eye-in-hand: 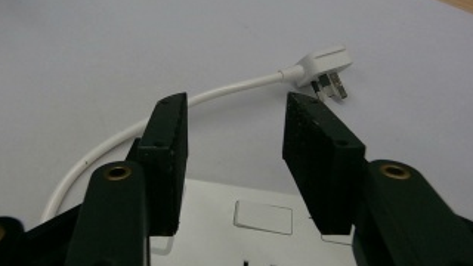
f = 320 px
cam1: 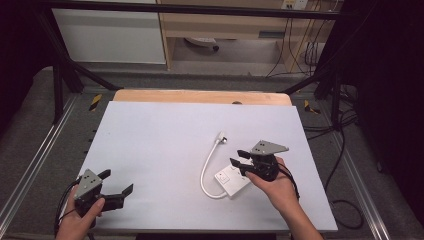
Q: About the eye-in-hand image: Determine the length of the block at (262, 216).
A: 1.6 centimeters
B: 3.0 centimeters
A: B: 3.0 centimeters
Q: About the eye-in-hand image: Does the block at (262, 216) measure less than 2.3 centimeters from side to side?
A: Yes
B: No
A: A: Yes
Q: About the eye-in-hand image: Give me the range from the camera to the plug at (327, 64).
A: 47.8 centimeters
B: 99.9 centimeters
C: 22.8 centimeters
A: C: 22.8 centimeters
